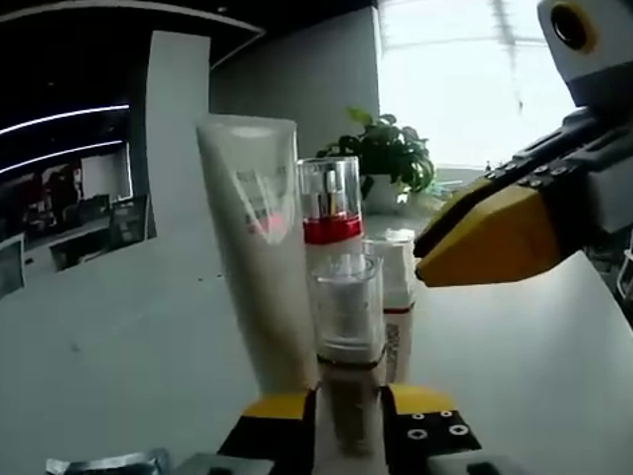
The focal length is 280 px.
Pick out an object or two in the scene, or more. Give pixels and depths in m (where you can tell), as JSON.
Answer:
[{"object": "small clear-capped bottle", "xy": [348, 345]}, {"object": "tall white tube", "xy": [256, 244], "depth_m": 0.119}, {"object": "red-collared pump bottle", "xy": [331, 204], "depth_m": 0.164}, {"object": "slim white bottle", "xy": [394, 305], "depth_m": 0.149}, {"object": "white table", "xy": [75, 338]}]

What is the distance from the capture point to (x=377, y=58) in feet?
7.114

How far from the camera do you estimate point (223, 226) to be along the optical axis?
11.1 centimetres

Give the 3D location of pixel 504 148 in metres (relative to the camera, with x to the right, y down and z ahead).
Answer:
(1.445, -0.736, 1.785)

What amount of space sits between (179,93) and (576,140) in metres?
3.028

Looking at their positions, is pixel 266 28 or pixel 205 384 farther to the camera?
pixel 266 28

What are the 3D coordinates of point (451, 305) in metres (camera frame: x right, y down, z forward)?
(0.155, 0.077, 0.295)

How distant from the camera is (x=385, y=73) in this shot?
7.268 feet

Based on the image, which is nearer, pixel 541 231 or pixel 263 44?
pixel 541 231

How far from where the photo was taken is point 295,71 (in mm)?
2672

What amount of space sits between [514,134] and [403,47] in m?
1.239

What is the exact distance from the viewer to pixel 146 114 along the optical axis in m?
2.112

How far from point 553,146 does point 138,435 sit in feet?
1.030

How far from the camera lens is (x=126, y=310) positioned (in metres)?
0.348

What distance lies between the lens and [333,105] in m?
2.514

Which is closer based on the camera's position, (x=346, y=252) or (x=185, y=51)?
(x=346, y=252)

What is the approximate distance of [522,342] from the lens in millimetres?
202

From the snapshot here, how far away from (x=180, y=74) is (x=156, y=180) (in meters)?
1.099
